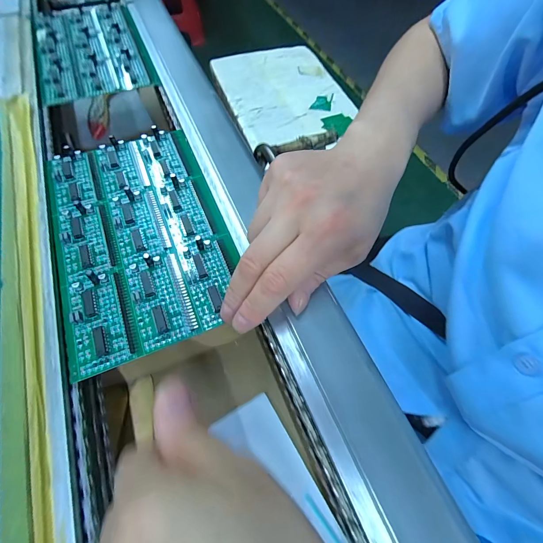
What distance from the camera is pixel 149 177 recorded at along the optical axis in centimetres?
27.2

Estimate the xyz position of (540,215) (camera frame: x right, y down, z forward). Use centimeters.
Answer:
(14.2, -3.0, 16.4)

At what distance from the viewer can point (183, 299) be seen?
0.703ft

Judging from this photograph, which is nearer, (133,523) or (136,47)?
(133,523)

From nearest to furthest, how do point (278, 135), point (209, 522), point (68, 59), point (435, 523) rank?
point (209, 522), point (435, 523), point (68, 59), point (278, 135)

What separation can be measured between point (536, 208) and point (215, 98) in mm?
290

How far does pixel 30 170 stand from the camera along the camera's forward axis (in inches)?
10.25

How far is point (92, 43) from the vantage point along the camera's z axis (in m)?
0.38

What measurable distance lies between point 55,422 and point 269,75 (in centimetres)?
89.0

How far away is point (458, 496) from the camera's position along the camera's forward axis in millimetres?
271

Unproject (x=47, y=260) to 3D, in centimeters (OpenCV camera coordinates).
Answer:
(-16.1, -0.8, 22.2)

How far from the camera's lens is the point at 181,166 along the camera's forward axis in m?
0.28

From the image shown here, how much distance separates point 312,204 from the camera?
0.17 meters

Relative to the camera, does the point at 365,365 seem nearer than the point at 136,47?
Yes

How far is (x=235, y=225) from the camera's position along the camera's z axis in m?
0.24

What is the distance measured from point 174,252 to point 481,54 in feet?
0.88

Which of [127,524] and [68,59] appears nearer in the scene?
[127,524]

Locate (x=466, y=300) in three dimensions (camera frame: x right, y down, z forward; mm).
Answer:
(138, 20, 219)

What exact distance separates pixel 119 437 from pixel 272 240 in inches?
8.30

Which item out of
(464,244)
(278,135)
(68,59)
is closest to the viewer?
(464,244)

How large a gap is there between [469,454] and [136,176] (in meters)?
0.35

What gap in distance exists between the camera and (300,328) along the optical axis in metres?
0.20

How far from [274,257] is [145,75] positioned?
30.9 cm
